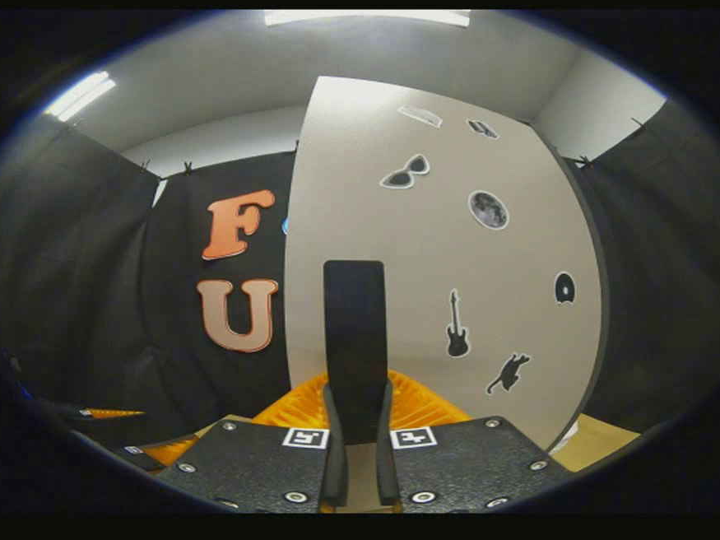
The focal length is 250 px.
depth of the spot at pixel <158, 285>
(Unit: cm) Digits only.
78.7
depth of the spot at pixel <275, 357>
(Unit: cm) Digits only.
82.2
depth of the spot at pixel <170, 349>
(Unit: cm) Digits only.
74.7
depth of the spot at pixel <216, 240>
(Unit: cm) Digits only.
83.0
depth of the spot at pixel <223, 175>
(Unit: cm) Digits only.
88.6
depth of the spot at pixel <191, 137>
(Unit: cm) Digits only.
104.7
